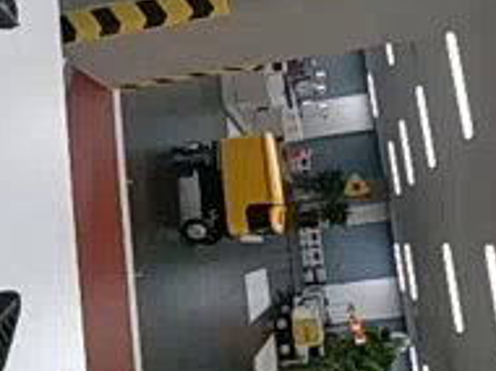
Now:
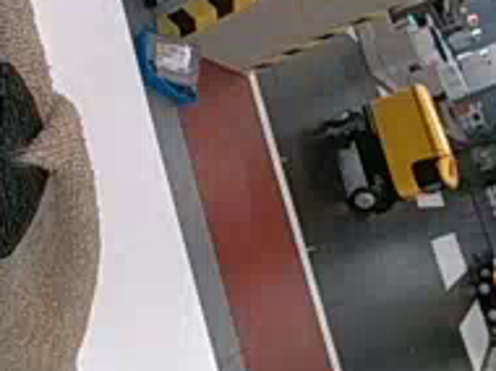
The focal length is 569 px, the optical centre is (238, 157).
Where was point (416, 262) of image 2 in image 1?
[228, 293]
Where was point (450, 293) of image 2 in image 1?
[252, 326]
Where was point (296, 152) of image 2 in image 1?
[141, 173]
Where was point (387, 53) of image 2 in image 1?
[242, 92]
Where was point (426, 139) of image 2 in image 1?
[264, 185]
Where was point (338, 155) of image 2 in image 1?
[179, 182]
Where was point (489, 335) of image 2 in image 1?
[277, 367]
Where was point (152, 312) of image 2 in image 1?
out of view
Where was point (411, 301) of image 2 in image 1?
[217, 331]
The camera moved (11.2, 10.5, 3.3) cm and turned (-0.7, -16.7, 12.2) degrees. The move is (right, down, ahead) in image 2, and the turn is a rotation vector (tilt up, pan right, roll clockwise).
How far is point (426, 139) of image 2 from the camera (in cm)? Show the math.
Same point in image 1: (264, 185)
Lens distortion: small
Corrected for the turn = (264, 185) rotated by (0.7, 16.7, -12.2) degrees = (441, 155)
Shift in y = 155 − 139 = 16 px
Pixels from centre = 155 − 157 = -2 px
Depth = (focal length × move down − pixels from centre × move ahead) ÷ shift = (569 × 10.5 − (-2) × 3.3) ÷ 16 = (5974.5 − (-6.6)) ÷ 16 = 5981.1 ÷ 16 = 373.8 cm
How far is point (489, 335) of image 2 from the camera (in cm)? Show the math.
Same point in image 1: (277, 367)
Lens distortion: small
Corrected for the turn = (277, 367) rotated by (0.7, 16.7, -12.2) degrees = (498, 343)
Shift in x = 498 − 489 = 9 px, too small to triangulate
Estimated depth ≈ 759.4 cm
